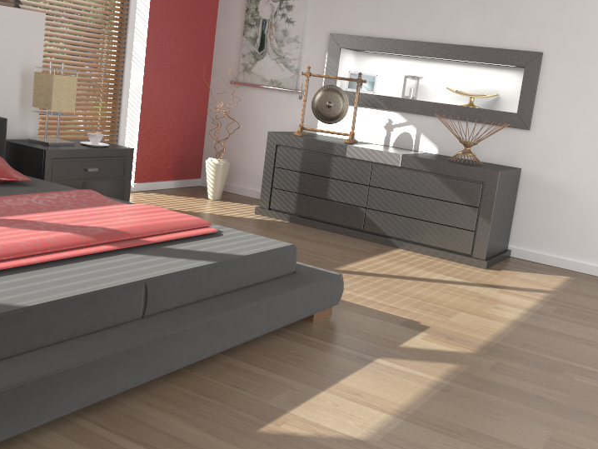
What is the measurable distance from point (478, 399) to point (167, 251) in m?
1.22

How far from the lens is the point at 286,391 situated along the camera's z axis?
241 centimetres

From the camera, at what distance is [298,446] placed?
2.06 m

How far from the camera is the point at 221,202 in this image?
5654 mm

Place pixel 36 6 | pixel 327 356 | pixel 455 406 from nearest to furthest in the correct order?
1. pixel 455 406
2. pixel 327 356
3. pixel 36 6

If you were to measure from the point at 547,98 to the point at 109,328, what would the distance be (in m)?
3.53

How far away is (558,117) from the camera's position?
187 inches

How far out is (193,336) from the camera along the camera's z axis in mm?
2374

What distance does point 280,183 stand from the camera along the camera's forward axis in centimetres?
526

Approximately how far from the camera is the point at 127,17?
5.48 m

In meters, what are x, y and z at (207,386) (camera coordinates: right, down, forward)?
(-0.29, 0.51, 2.38)

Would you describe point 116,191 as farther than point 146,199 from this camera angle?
No

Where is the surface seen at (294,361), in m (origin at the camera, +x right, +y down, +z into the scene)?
(-0.02, 0.49, 2.67)

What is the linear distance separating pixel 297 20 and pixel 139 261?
3.58m

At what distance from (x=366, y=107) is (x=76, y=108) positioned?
2.09 m

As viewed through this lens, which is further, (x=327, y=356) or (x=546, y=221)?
(x=546, y=221)

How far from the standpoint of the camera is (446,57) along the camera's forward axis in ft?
16.7

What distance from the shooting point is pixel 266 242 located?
3096mm

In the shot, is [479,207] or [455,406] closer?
[455,406]

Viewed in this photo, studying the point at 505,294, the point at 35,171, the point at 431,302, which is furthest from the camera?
the point at 35,171

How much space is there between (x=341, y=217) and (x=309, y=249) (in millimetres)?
636

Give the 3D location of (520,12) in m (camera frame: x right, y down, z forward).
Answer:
(1.46, -1.40, 4.80)

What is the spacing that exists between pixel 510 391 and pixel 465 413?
1.02 ft
